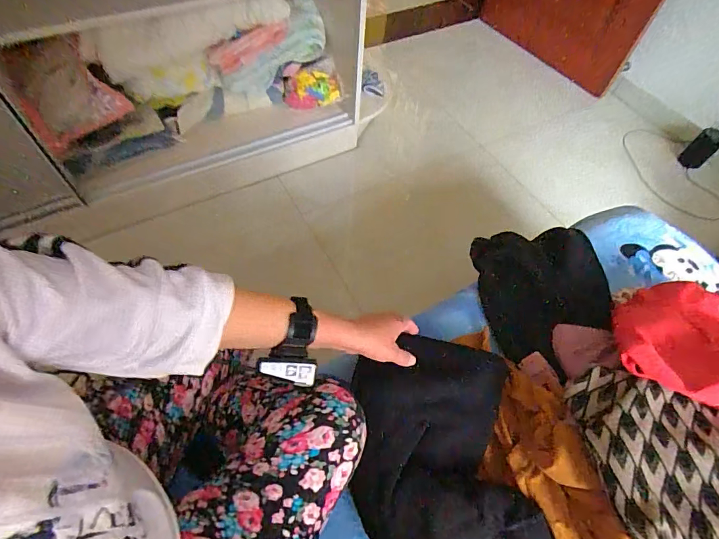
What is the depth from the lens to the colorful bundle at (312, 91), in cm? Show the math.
Edges: (284, 90), (341, 90)
True size across the line of sight: about 19.9 cm
Apparent size = 341 - 284 = 57 px
Focal length: about 400 px
Distance from the camera = focal length * true size / apparent size = 400 * 19.9 / 57 = 139.6 cm
